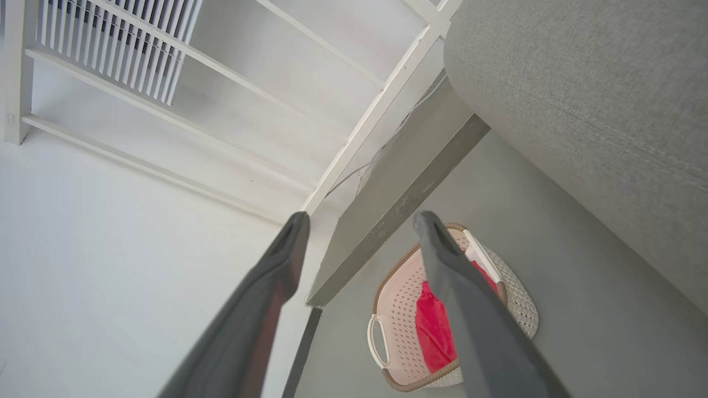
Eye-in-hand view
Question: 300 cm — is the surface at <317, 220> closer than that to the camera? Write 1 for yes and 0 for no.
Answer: 1

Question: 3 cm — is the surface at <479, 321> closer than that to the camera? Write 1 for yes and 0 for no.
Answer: 0

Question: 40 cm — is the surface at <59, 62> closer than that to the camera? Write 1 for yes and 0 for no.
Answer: 0

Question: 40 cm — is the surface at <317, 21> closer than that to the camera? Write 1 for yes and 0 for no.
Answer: 0

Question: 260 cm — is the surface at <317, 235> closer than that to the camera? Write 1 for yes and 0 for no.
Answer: 1

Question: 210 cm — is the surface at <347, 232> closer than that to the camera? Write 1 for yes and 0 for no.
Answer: 1

